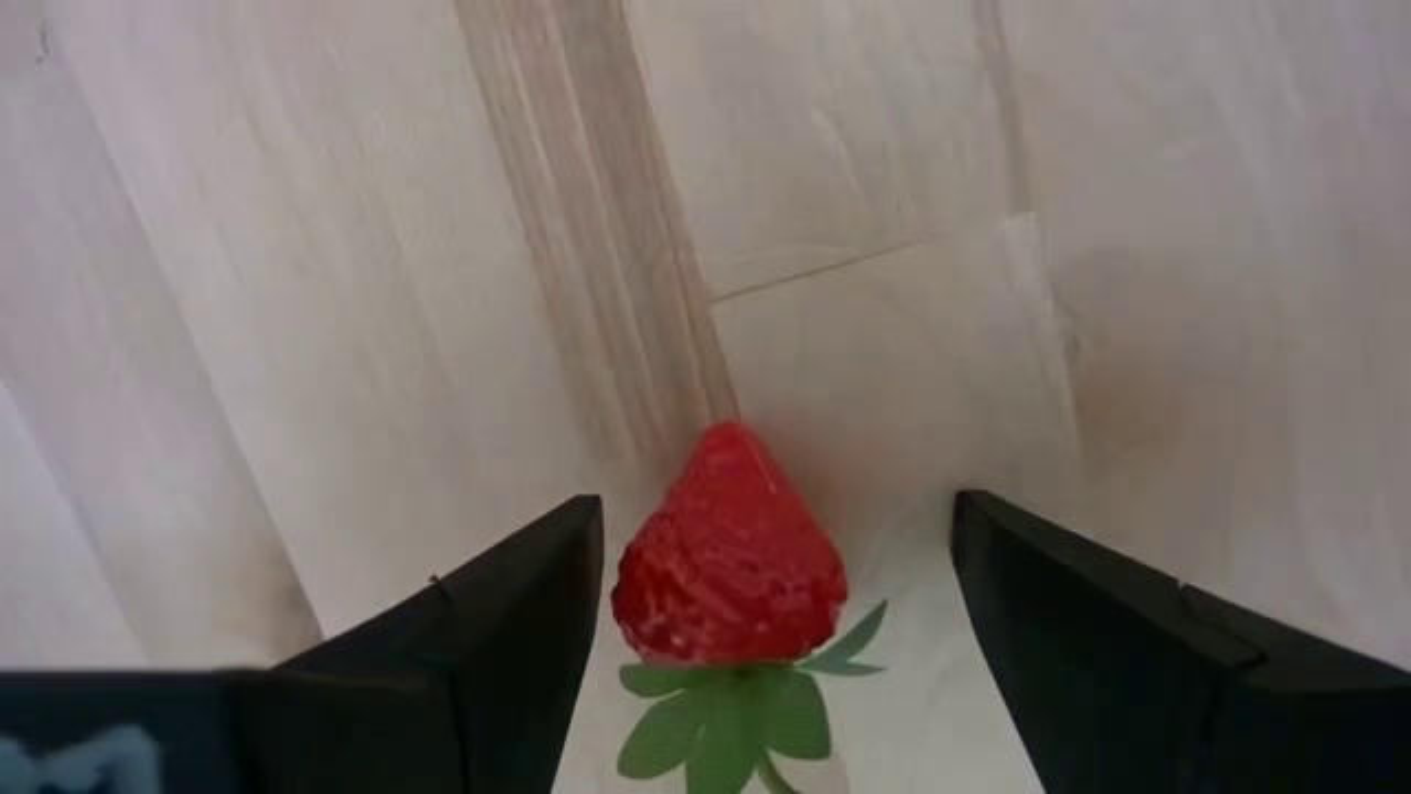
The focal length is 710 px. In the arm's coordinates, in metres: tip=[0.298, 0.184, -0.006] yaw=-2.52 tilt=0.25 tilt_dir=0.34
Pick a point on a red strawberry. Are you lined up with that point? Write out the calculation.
Red strawberry: at (733, 583)
Where the gripper would land: (778, 521)
Gap right in the picture ≈ -0.002 m
Gap up in the picture ≈ 0.003 m
Picture right, in the arm's axes = (cos(yaw), sin(yaw)) = (cos(-2.52), sin(-2.52)) = (-0.813, -0.582)
Picture up, in the arm's axes = (-sin(yaw), cos(yaw)) = (0.582, -0.813)
Move = gap right × picture right + gap up × picture up = -0.002 × (-0.813, -0.582) + 0.003 × (0.582, -0.813) = (0.003, -0.001) m
Target = tip + move = (0.298, 0.184) + (0.003, -0.001) = (0.301, 0.183) m
Length of the move = √(0.003² + (-0.001)²) = 0.003 m
Lined up (within 0.02 m)? 0.003 < 0.02, so yes
